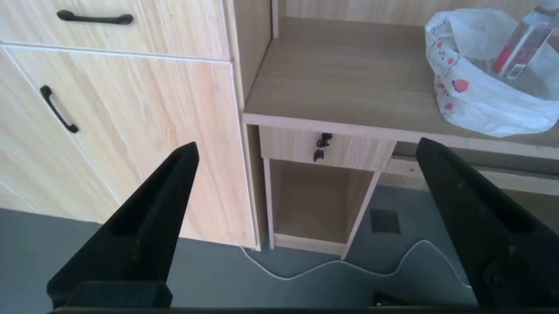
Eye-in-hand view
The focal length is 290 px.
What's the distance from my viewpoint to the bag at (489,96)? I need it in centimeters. Approximately 50.6 cm.
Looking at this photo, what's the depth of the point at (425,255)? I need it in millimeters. Approximately 1091 mm.
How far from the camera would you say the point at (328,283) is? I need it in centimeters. Approximately 103.7 cm.
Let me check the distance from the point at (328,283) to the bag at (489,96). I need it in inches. Approximately 31.1 in.
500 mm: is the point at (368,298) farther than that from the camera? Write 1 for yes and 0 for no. 1
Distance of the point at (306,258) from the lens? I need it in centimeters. Approximately 108.9 cm.
